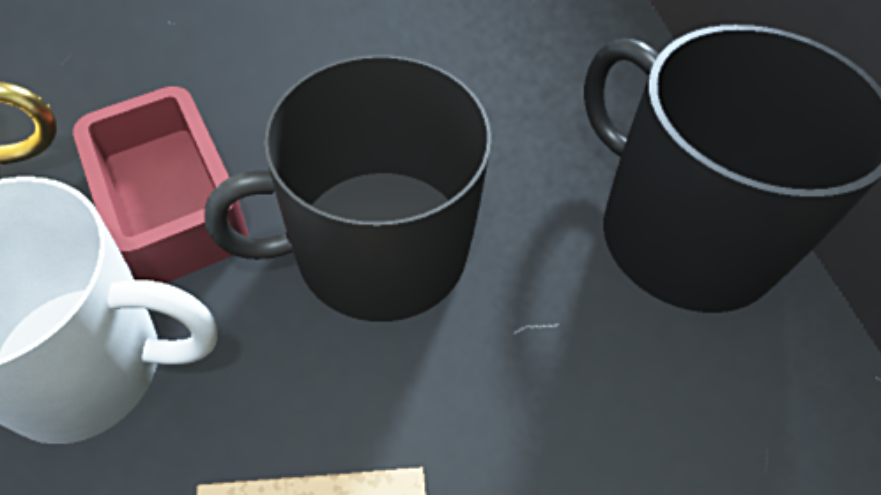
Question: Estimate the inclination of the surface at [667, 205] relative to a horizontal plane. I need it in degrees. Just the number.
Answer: 88

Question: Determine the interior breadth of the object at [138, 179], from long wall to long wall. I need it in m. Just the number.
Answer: 0.05

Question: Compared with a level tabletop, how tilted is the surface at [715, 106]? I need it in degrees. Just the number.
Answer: 88

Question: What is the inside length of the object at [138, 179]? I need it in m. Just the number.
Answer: 0.08

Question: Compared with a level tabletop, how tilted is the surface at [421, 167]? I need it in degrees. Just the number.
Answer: 87

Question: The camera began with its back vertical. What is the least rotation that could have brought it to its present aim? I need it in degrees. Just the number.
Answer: 57

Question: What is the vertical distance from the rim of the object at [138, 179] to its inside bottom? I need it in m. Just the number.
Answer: 0.03

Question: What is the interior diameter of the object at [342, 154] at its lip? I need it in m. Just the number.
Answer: 0.09

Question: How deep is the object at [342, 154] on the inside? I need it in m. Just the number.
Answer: 0.08

